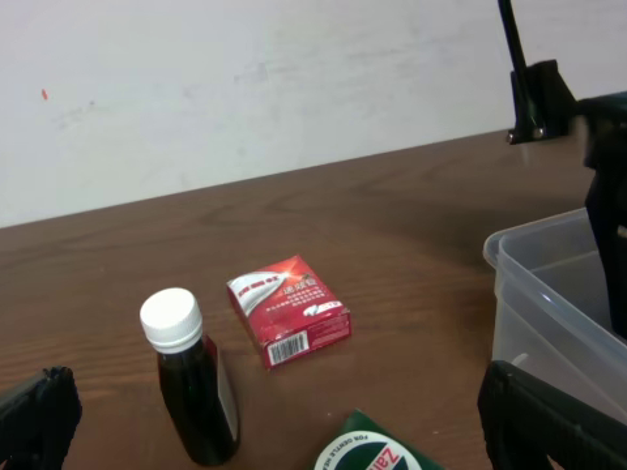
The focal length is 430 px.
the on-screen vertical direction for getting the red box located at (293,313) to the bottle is down
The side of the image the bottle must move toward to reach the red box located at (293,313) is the right.
